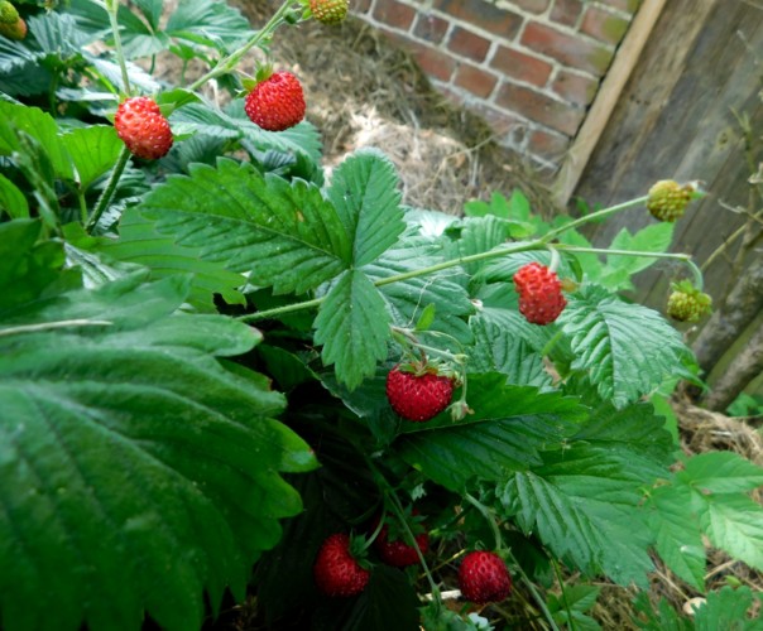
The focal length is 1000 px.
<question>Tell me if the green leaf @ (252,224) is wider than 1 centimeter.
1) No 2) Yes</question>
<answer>2</answer>
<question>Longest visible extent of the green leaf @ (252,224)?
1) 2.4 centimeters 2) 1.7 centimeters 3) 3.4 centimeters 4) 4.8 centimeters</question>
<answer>4</answer>
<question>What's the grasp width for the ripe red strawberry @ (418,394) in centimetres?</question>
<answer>1.5 centimeters.</answer>
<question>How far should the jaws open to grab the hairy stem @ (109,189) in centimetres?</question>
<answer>0.2 centimeters.</answer>
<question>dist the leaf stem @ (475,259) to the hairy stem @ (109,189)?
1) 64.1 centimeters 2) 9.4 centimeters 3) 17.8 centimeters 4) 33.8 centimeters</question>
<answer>2</answer>
